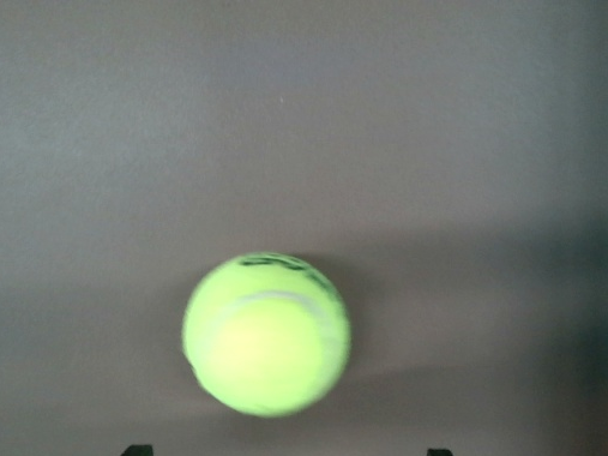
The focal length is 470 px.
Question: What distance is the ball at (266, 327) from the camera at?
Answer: Roughly 17.3 centimetres.

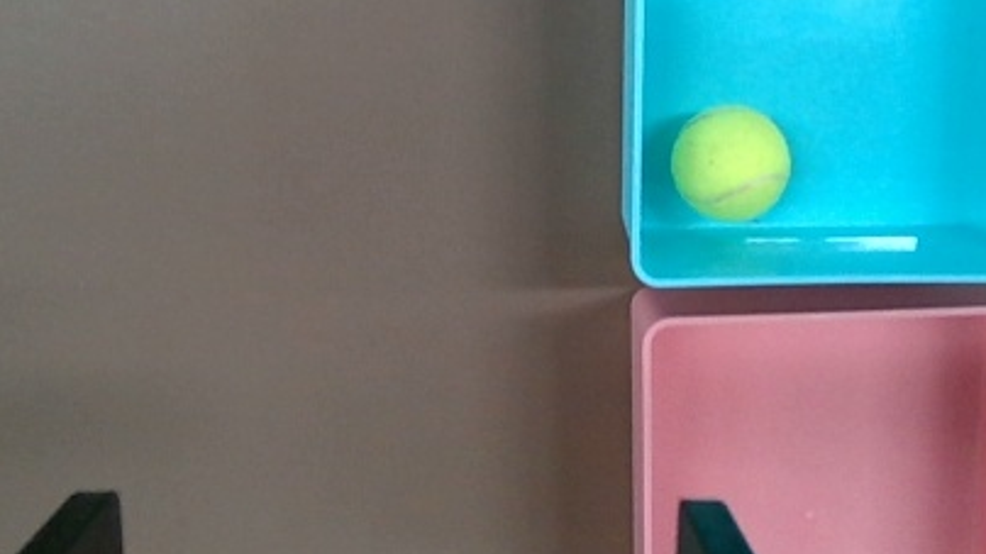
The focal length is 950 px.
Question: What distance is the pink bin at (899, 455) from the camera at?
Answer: Roughly 59.3 centimetres.

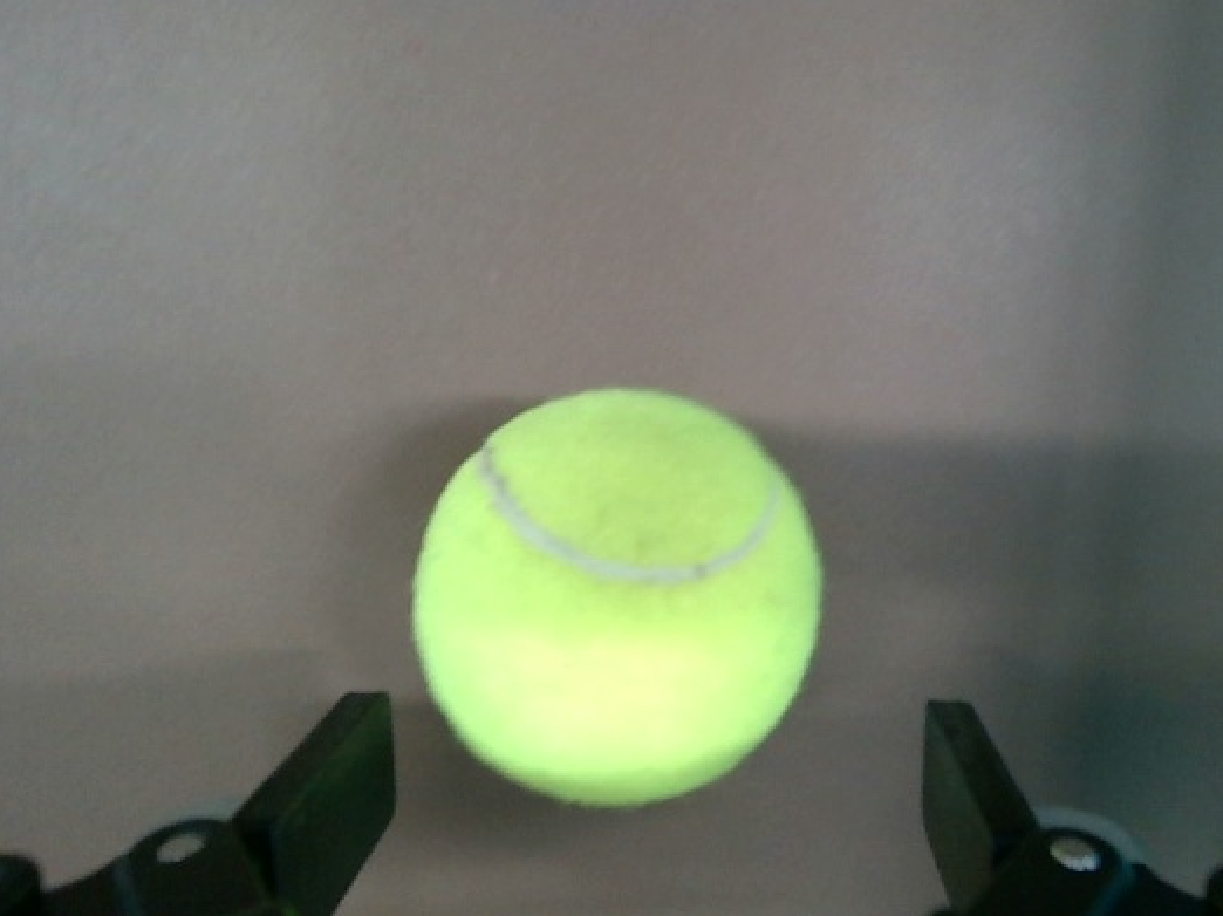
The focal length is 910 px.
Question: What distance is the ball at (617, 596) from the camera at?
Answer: Roughly 13.5 centimetres.

